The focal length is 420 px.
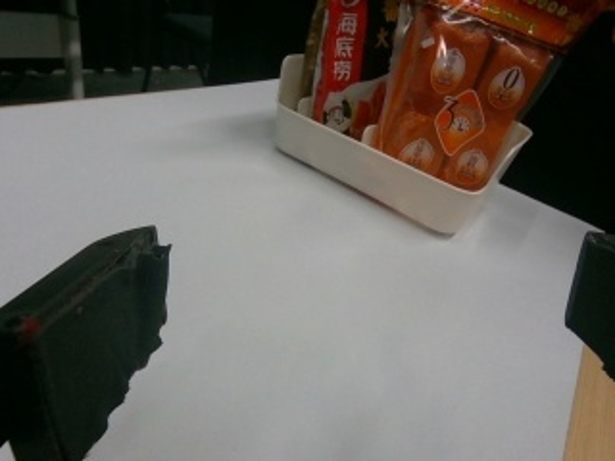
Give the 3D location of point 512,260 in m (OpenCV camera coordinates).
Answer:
(0.188, 0.027, 0.373)

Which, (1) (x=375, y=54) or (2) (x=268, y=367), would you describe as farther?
(1) (x=375, y=54)

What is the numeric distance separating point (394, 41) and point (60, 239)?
30.2cm

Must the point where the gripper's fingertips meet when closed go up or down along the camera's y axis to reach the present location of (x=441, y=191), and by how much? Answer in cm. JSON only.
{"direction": "up", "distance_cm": 4.1}

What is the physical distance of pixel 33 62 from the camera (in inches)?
76.18

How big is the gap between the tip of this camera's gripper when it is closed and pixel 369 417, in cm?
13.1

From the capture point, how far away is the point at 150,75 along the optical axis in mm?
2323

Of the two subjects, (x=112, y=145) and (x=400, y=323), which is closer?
(x=400, y=323)

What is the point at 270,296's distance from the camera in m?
0.266

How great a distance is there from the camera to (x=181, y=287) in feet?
0.837

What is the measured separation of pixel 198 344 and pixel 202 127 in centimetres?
28.9

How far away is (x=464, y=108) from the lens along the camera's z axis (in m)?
0.330

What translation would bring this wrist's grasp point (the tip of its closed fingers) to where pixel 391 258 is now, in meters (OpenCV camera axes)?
(0.052, 0.015, 0.218)

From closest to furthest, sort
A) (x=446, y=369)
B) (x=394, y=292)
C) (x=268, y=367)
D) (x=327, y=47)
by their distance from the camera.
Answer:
(x=268, y=367) → (x=446, y=369) → (x=394, y=292) → (x=327, y=47)

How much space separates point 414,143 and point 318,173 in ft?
0.355

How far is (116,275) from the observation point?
0.227ft

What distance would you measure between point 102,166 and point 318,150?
189 millimetres

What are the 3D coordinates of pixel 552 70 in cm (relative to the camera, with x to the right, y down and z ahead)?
(18.8, -12.3, 31.0)

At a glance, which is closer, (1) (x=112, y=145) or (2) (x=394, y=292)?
(2) (x=394, y=292)

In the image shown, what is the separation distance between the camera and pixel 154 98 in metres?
0.486

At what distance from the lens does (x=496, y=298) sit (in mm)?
318

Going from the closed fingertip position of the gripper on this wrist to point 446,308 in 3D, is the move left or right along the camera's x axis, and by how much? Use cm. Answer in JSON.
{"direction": "right", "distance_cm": 8.5}

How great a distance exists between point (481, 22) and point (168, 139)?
0.967ft

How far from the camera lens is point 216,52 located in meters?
1.507

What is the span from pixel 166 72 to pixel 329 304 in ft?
8.216

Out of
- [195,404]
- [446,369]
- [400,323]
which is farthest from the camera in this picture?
[400,323]

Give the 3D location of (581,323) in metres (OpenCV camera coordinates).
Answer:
(0.057, 0.019, 0.083)
